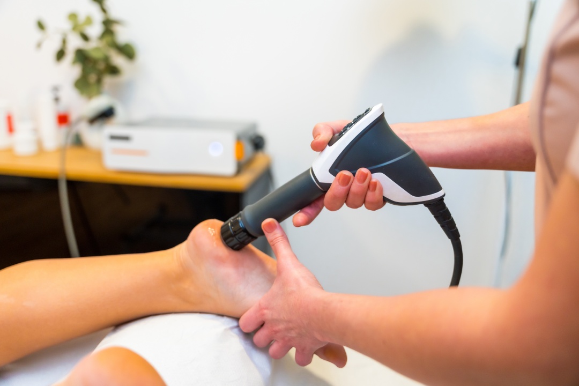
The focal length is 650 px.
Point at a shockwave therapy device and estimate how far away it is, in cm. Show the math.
Location: (351, 157)
Endpoints: (221, 227), (431, 171)
Span in pixels = √((431 − 221)² + (227 − 171)²) = 217 px
Physical span ≈ 25.5 cm
Depth = focal length × physical span / span in pixels = 650 × 25.5 / 217 = 76.4 cm
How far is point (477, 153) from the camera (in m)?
0.818
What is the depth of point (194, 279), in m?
0.825
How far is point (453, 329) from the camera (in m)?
0.561
